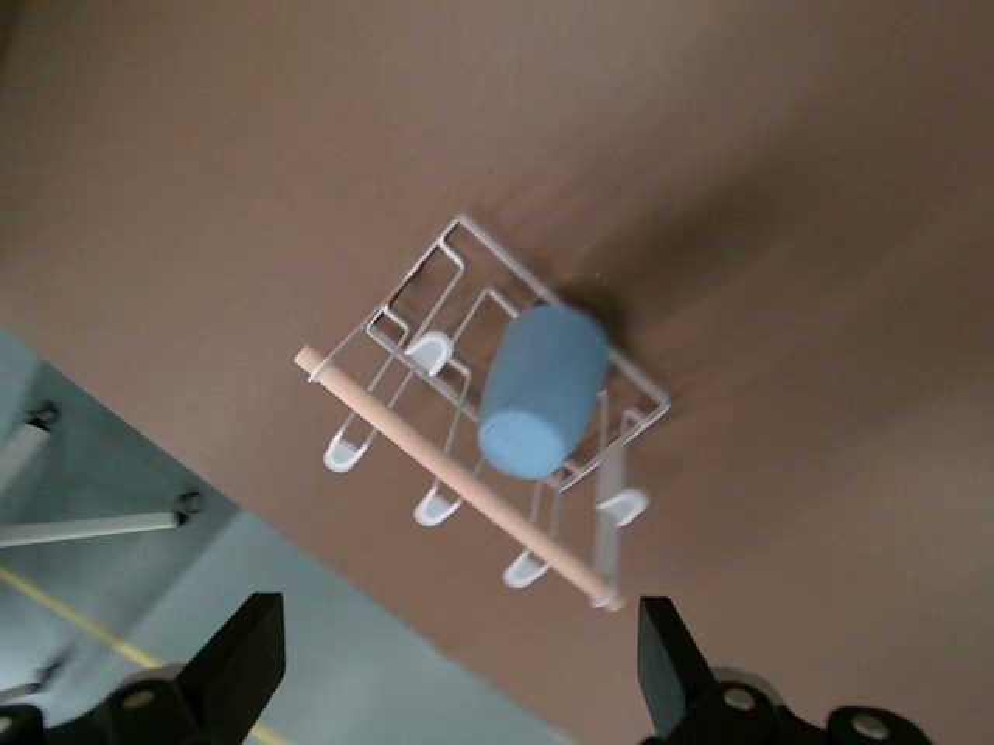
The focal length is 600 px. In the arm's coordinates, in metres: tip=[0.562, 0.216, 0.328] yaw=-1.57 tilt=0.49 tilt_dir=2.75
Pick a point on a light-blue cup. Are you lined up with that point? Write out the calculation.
Light-blue cup: pixel (547, 376)
Where the gripper would land: (574, 234)
Gap right in the picture ≈ -0.004 m
Gap up in the picture ≈ -0.050 m
Picture right, in the arm's axes = (cos(yaw), sin(yaw)) = (cos(-1.57), sin(-1.57)) = (0.001, -1.000)
Picture up, in the arm's axes = (-sin(yaw), cos(yaw)) = (1.000, 0.001)
Move = gap right × picture right + gap up × picture up = -0.004 × (0.001, -1.000) + (-0.050) × (1.000, 0.001) = (-0.050, 0.004) m
Target = tip + move = (0.562, 0.216) + (-0.050, 0.004) = (0.512, 0.220) m
Distance to move = √((-0.050)² + 0.004²) = 0.050 m
Lined up (within 0.02 m)? 0.050 ≥ 0.02, so no
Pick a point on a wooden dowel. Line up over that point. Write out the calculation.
Wooden dowel: pixel (308, 357)
Where the gripper would land: (574, 234)
Gap right in the picture ≈ -0.129 m
Gap up in the picture ≈ -0.020 m
Picture right, in the arm's axes = (cos(yaw), sin(yaw)) = (cos(-1.57), sin(-1.57)) = (0.001, -1.000)
Picture up, in the arm's axes = (-sin(yaw), cos(yaw)) = (1.000, 0.001)
Move = gap right × picture right + gap up × picture up = -0.129 × (0.001, -1.000) + (-0.020) × (1.000, 0.001) = (-0.020, 0.129) m
Target = tip + move = (0.562, 0.216) + (-0.020, 0.129) = (0.542, 0.345) m
Distance to move = √((-0.020)² + 0.129²) = 0.131 m
Already lined up (within 0.02 m)? 0.131 ≥ 0.02, so no
